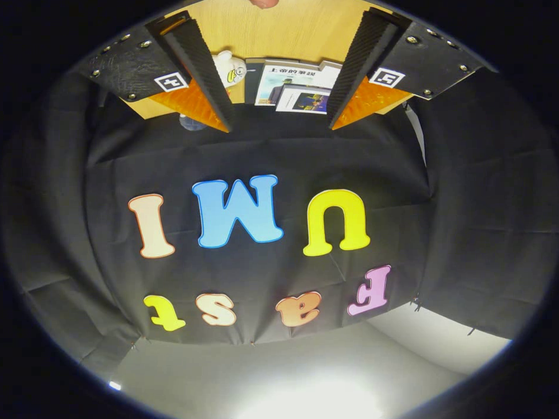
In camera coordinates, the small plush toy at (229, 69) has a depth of 35 cm.
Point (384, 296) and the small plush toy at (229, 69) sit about 145 cm from each other.
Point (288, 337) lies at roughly 91 cm from the camera.
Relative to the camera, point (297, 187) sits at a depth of 81 cm.
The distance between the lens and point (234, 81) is 40 cm.
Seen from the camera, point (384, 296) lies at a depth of 98 cm.
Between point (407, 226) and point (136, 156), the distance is 141 cm.
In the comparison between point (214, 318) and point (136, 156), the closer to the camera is point (136, 156).
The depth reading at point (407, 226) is 92 cm.
